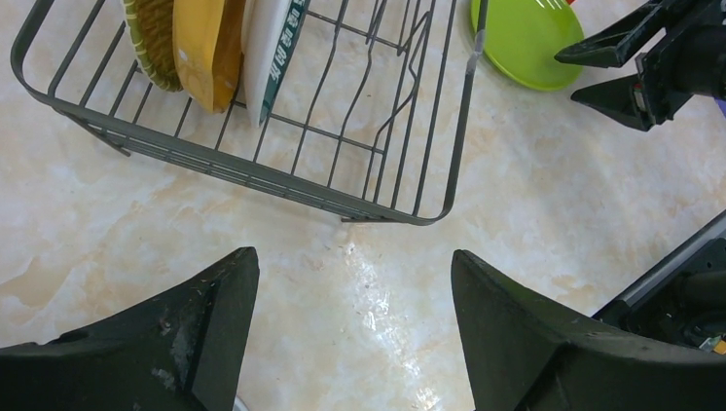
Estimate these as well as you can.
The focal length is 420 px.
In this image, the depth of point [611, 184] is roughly 0.474 m.
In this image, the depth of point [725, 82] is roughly 0.338 m.
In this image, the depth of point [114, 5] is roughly 0.337 m.
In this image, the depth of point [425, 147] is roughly 0.373 m.
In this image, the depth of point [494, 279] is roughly 0.111 m.
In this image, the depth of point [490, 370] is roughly 0.107 m.
